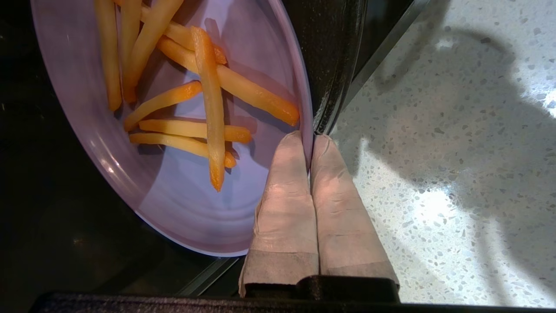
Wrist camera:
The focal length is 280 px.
Please report the distance between the lens and the spot at pixel (452, 131).
~16.4cm.
the camera and the spot at pixel (89, 204) more than 20cm apart?
Yes.
the spot at pixel (190, 95) vs the spot at pixel (253, 47), which is further away
The spot at pixel (190, 95).
Can you measure the spot at pixel (69, 254) to the spot at pixel (253, 47)?
~23.7cm.
Is the spot at pixel (226, 123) nearer to the point the photo was taken from than the spot at pixel (69, 254)?
Yes.
